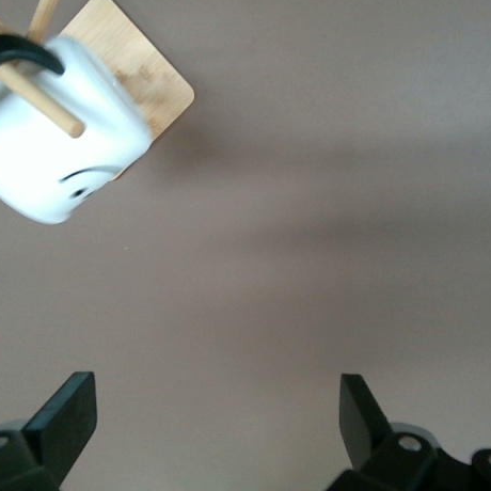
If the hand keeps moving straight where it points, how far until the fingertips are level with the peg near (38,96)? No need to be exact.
5 cm

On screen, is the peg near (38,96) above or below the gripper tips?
above

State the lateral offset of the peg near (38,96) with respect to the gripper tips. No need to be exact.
9 cm to the left

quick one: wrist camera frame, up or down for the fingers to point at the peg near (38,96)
up

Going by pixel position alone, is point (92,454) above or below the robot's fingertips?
below

